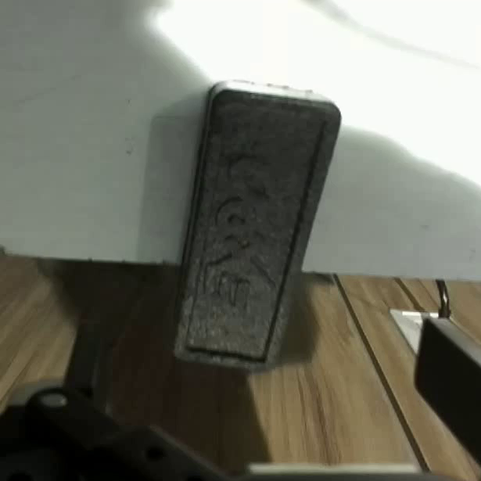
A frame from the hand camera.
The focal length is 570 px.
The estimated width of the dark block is 53 millimeters.
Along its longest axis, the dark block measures 130 millimeters.
